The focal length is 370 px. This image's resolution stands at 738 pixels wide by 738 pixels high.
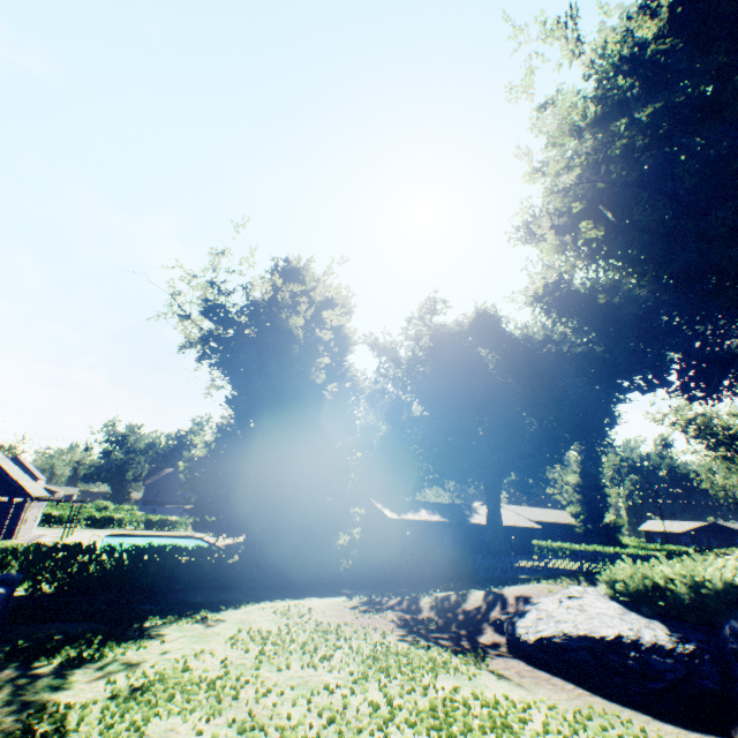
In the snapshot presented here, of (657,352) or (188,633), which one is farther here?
(657,352)

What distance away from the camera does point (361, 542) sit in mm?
34125

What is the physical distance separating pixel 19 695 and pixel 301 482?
2024cm

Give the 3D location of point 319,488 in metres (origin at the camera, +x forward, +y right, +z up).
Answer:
(27.62, -3.67, -8.93)

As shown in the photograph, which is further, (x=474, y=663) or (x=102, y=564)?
(x=102, y=564)

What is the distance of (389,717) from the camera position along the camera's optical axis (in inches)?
206

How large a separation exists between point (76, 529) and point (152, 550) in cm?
3874

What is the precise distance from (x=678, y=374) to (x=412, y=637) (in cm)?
2518

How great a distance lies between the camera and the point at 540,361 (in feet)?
113

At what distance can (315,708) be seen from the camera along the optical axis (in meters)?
5.44

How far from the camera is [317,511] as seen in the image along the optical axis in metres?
25.8

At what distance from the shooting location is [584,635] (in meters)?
7.28

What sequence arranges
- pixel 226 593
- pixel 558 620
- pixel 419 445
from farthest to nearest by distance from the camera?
pixel 419 445 > pixel 226 593 > pixel 558 620

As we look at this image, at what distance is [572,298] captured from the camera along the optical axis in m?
27.5

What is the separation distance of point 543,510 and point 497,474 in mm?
33856

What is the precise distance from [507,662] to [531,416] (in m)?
30.1

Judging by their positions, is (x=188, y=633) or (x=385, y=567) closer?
(x=188, y=633)

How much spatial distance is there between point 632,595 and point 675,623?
900 mm

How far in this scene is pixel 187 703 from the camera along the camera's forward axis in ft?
17.5

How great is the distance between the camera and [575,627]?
760 cm

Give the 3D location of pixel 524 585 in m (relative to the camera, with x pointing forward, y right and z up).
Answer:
(11.56, 4.86, -6.77)

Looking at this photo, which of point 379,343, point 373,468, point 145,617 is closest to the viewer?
point 145,617

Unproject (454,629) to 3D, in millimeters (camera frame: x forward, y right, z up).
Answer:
(9883, 2301, -6964)
